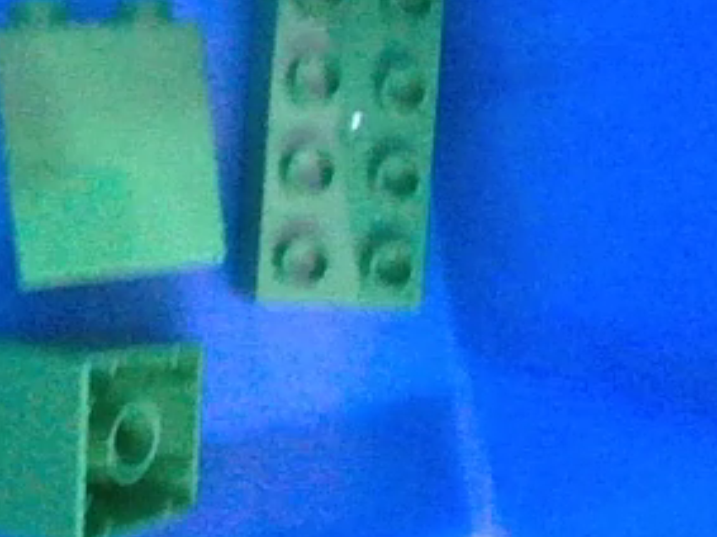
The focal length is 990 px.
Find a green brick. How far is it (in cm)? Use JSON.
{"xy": [353, 72], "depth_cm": 17.7}
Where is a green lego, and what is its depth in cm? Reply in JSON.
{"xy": [72, 442], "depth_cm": 15.4}
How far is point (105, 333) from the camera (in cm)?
18.4
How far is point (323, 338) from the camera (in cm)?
19.9
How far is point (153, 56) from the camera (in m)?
0.15
